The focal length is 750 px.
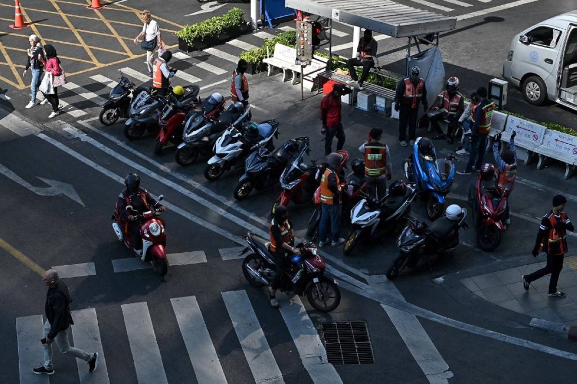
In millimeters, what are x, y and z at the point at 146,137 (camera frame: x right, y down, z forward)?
(-3324, -1287, 17578)

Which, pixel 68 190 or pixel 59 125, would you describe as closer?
pixel 68 190

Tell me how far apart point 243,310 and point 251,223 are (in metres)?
2.78

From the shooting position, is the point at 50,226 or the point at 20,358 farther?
the point at 50,226

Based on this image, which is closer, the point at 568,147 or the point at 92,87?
the point at 568,147

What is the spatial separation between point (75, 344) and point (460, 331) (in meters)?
5.70

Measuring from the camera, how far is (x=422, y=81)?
16.2 m

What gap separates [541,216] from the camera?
14047mm

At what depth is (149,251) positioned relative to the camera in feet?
40.7

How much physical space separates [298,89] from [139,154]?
16.9ft

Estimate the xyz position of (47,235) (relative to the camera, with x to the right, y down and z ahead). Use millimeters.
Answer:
(-4401, 791, 13695)

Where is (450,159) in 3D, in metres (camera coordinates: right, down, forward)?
(3.06, -0.62, 14.14)

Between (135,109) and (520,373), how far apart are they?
10.3m

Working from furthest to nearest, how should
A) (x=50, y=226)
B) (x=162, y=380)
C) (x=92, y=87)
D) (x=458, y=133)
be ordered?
(x=92, y=87)
(x=458, y=133)
(x=50, y=226)
(x=162, y=380)

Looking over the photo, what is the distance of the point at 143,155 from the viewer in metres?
16.7

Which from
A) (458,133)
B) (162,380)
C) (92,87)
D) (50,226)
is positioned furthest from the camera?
(92,87)

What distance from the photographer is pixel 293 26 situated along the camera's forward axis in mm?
24469

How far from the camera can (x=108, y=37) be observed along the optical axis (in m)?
23.9

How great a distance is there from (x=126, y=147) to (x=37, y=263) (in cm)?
484

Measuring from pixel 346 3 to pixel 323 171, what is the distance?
7607 millimetres

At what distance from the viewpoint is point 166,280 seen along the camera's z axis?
12.4m

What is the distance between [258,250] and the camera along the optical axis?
11.8 metres

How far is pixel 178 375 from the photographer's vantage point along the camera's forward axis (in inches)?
409
